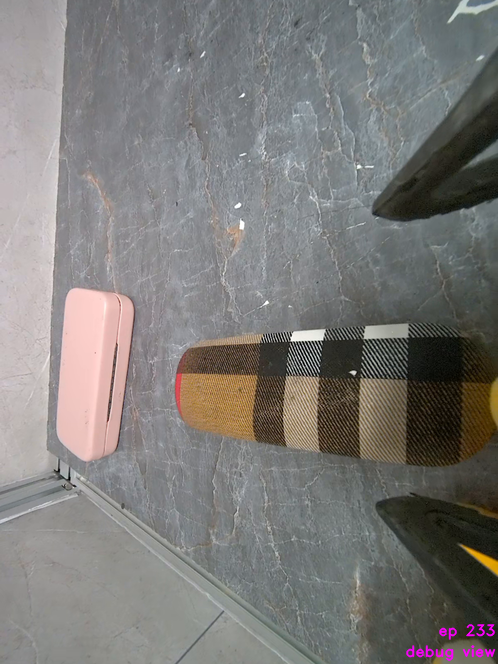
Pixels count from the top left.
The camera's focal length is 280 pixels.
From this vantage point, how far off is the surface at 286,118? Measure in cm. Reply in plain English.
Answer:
It's roughly 18.3 cm from the lens.
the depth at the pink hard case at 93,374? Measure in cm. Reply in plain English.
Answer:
Approximately 24.2 cm.
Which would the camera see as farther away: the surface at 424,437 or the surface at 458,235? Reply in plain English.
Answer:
The surface at 458,235 is farther.
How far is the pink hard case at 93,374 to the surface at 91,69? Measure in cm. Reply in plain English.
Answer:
Estimated: 32.1 cm.
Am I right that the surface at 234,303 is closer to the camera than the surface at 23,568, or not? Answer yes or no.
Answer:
Yes
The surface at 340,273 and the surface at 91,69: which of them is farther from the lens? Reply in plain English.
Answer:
The surface at 91,69 is the more distant one.
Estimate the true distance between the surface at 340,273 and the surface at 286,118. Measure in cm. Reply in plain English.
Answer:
Around 10.3 cm.
